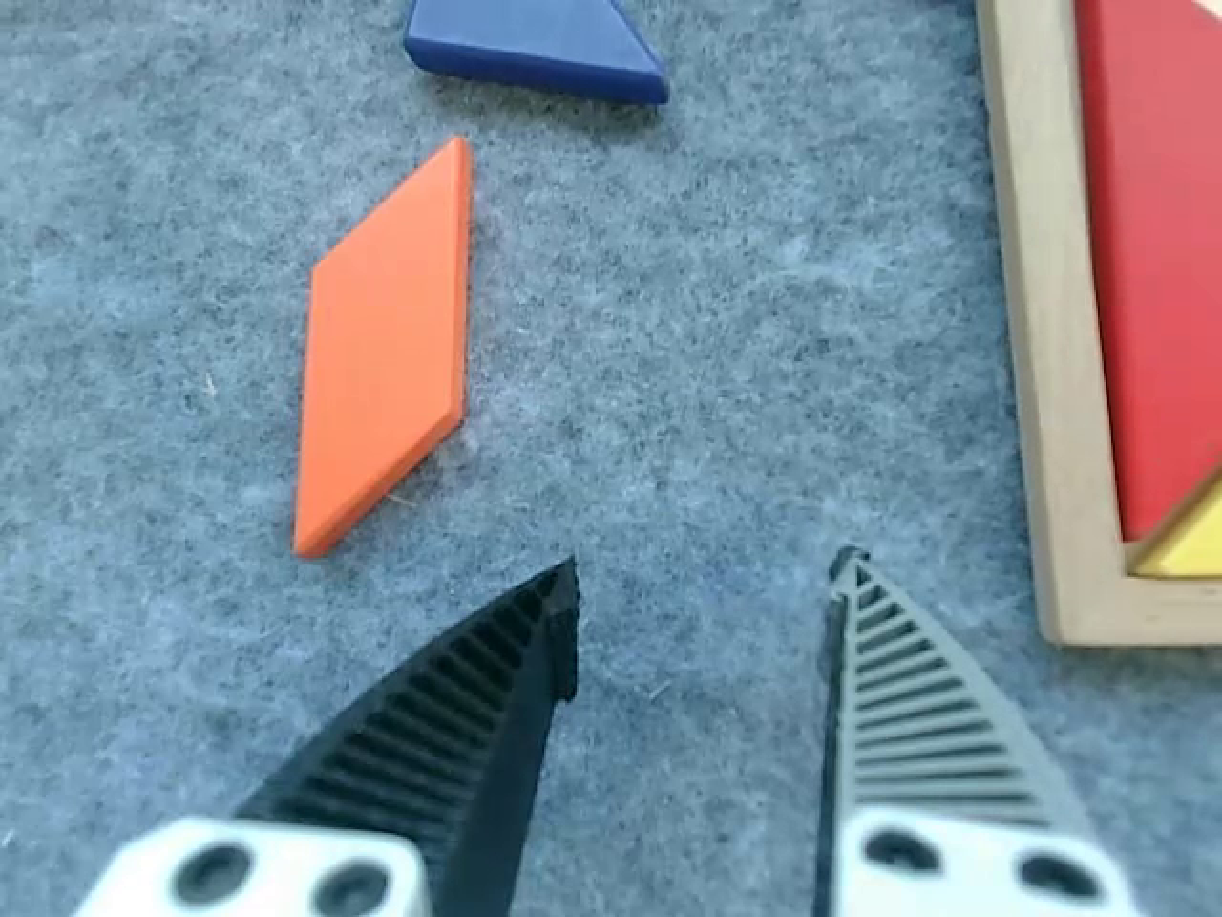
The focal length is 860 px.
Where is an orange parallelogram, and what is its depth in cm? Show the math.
Location: (388, 291)
Edge pixels: (308, 343), (462, 352)
Apparent size = sqrt((462 - 308)^2 + (352 - 343)^2) = 154 px
Actual size ≈ 2.6 cm
Depth = focal length * actual size / apparent size = 860 * 2.6 / 154 = 14.5 cm
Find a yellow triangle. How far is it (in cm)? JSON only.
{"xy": [1186, 553], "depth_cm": 12.0}
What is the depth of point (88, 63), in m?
0.165
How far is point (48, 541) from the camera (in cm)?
15.1
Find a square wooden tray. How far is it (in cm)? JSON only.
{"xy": [1093, 602], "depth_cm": 12.1}
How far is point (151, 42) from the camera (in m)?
0.164
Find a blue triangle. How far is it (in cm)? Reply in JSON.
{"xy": [566, 46], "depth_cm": 14.3}
